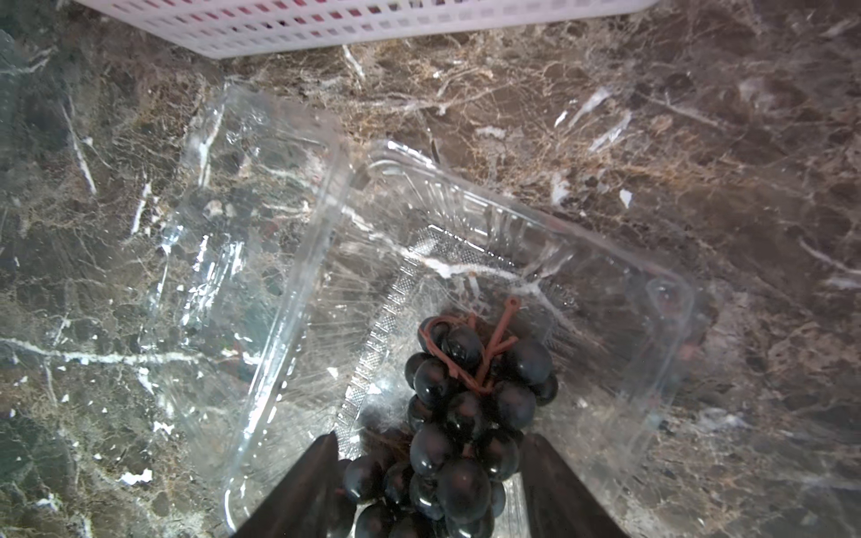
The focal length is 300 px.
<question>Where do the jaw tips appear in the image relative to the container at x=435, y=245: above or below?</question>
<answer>below</answer>
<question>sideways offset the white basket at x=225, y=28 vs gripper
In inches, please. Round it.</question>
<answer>left by 4</answer>
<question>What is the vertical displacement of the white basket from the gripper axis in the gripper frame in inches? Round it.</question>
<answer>up by 5</answer>
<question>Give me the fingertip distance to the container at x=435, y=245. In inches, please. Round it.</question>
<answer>4</answer>
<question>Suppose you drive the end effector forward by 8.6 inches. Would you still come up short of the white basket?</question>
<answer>nope</answer>
